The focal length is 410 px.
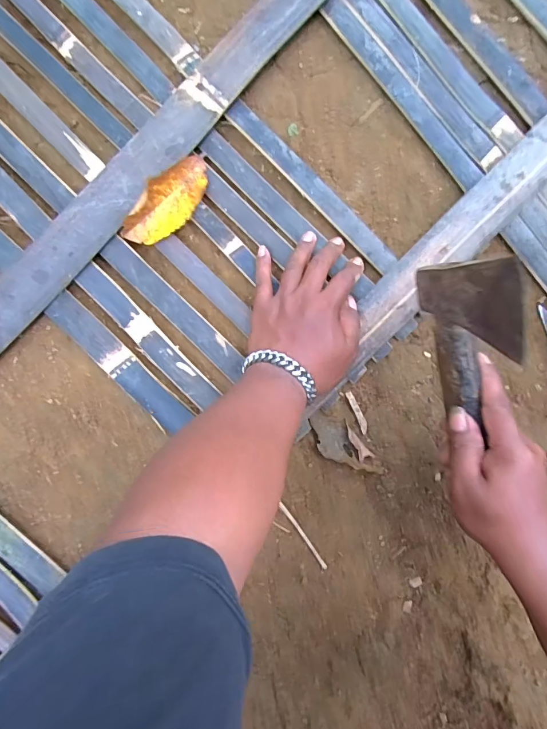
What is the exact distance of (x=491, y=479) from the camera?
316 millimetres

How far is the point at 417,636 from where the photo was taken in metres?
0.44

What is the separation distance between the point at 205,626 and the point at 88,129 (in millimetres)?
482

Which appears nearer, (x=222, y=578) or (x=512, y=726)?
(x=222, y=578)

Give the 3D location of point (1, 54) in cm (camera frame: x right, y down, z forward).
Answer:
(-28.6, -32.7, 43.6)

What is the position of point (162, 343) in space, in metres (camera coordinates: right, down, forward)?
(-0.116, -0.023, 0.435)

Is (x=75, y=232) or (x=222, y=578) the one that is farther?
(x=75, y=232)

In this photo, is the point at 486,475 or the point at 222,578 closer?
the point at 222,578

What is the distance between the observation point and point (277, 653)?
45.5 centimetres

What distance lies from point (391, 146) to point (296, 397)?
0.29 metres

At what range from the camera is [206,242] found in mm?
444

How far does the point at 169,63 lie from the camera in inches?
17.18

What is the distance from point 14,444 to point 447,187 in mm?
544

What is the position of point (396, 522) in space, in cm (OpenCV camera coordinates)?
(13.4, 17.2, 45.2)

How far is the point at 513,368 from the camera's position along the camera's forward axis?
44.4 cm

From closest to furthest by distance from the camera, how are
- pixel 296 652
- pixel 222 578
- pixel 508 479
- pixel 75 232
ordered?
pixel 222 578, pixel 508 479, pixel 75 232, pixel 296 652

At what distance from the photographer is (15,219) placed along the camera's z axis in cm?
42.4

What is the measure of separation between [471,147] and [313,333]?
0.867 feet

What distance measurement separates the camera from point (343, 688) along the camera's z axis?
451mm

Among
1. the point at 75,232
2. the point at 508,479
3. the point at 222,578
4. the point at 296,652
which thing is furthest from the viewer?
the point at 296,652

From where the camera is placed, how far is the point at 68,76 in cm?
42.6

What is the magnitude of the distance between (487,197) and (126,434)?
17.74 inches

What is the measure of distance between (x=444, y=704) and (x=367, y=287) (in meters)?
0.46
